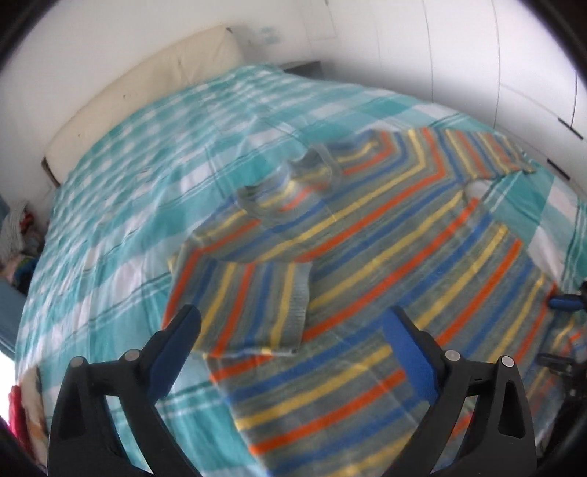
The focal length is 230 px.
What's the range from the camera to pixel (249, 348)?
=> 19.2 cm from the camera.
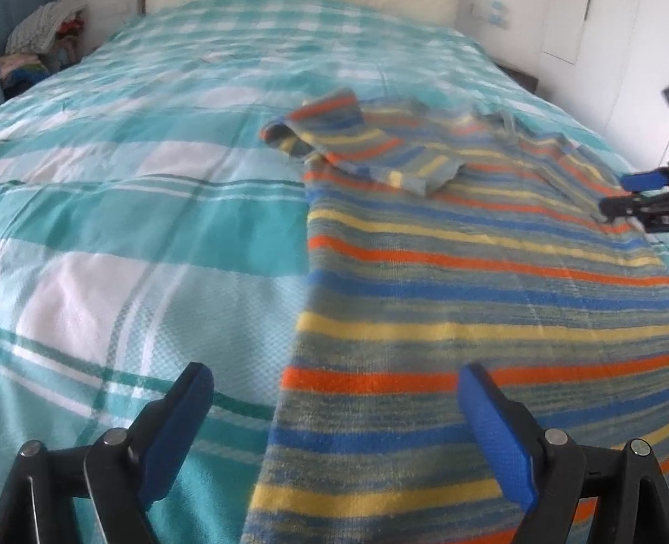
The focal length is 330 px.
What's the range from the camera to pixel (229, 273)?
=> 17.4 cm from the camera.
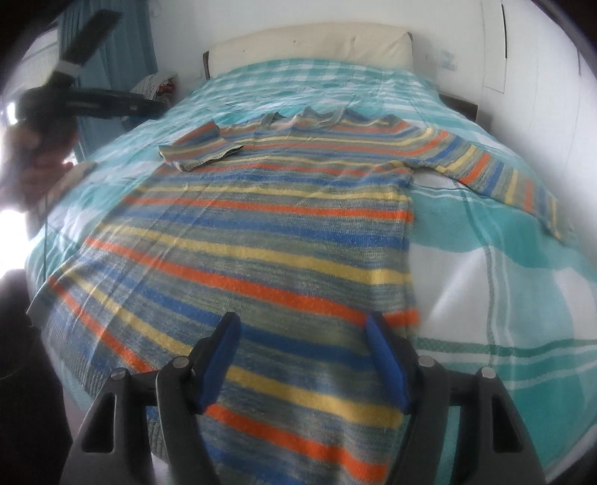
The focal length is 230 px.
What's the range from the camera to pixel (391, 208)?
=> 17.3 cm from the camera.
